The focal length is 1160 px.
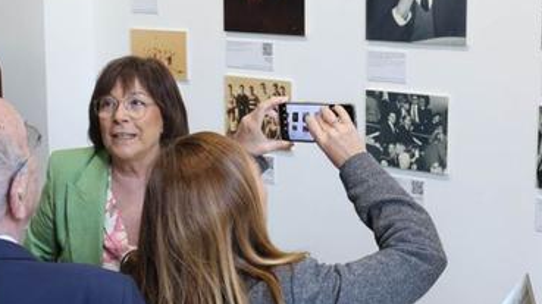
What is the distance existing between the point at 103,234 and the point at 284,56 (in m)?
1.32

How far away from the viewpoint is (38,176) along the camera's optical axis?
6.96ft

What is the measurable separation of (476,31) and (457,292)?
34.2 inches

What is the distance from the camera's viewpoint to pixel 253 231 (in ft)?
6.93

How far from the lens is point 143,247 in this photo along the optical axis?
7.00ft

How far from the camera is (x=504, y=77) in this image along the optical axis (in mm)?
3678

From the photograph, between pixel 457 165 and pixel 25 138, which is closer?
pixel 25 138

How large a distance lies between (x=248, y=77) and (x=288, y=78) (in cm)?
20

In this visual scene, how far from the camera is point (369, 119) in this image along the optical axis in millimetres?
4101

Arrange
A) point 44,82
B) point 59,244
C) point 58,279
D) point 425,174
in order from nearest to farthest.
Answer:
point 58,279
point 59,244
point 425,174
point 44,82

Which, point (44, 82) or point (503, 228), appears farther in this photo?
point (44, 82)

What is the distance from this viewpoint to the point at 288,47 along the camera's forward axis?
4.32 metres

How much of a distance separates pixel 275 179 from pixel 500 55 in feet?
3.82

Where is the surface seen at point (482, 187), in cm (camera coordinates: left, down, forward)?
(-68, 11, 378)

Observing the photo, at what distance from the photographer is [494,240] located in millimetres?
3774

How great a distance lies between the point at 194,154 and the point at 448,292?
6.63 feet

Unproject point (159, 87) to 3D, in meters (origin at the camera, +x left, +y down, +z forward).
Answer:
(0.33, -0.19, 3.40)

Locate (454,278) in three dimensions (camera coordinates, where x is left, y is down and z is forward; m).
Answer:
(-0.61, 0.42, 3.91)

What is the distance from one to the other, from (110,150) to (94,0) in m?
1.89

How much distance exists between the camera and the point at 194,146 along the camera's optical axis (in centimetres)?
213

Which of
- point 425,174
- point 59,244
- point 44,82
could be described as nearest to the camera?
point 59,244

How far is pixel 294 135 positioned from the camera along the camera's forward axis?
9.47 ft

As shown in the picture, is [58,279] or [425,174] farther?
[425,174]
